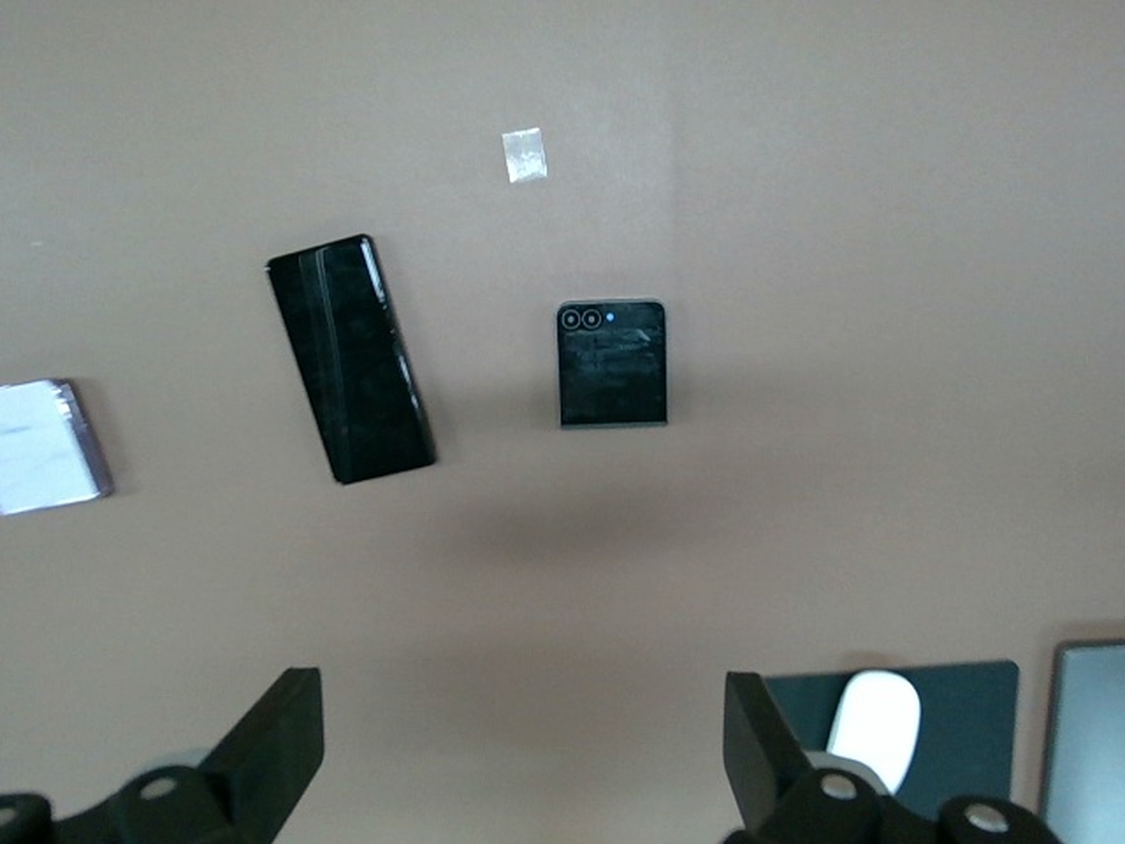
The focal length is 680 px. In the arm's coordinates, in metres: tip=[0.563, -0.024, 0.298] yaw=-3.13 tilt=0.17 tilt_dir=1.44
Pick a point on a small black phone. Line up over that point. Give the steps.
Small black phone: at (610, 341)
Where the gripper would land: (563, 407)
Error right in the image: about 0.031 m
Error up in the image: about 0.043 m
Image right, in the arm's axes = (cos(yaw), sin(yaw)) = (cos(-3.13), sin(-3.13)) = (-1.000, -0.012)
Image up, in the arm's axes = (-sin(yaw), cos(yaw)) = (0.012, -1.000)
Move = error right * image right + error up * image up = 0.031 * (-1.000, -0.012) + 0.043 * (0.012, -1.000) = (-0.030, -0.043) m
New position = tip + move = (0.563, -0.024) + (-0.030, -0.043) = (0.533, -0.067) m
Distance to move = sqrt((-0.030)^2 + (-0.043)^2) = 0.052 m
Lined up before the move (within 0.02 m)? 0.052 >= 0.02, so no
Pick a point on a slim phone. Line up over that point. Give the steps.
Slim phone: at (329, 289)
Where the gripper would land: (563, 407)
Error right in the image: about -0.150 m
Error up in the image: about 0.080 m
Image right, in the arm's axes = (cos(yaw), sin(yaw)) = (cos(-3.13), sin(-3.13)) = (-1.000, -0.012)
Image up, in the arm's axes = (-sin(yaw), cos(yaw)) = (0.012, -1.000)
Move = error right * image right + error up * image up = -0.150 * (-1.000, -0.012) + 0.080 * (0.012, -1.000) = (0.151, -0.078) m
New position = tip + move = (0.563, -0.024) + (0.151, -0.078) = (0.714, -0.102) m
Distance to move = sqrt(0.151^2 + (-0.078)^2) = 0.170 m
Lined up before the move (within 0.02 m)? 0.170 >= 0.02, so no
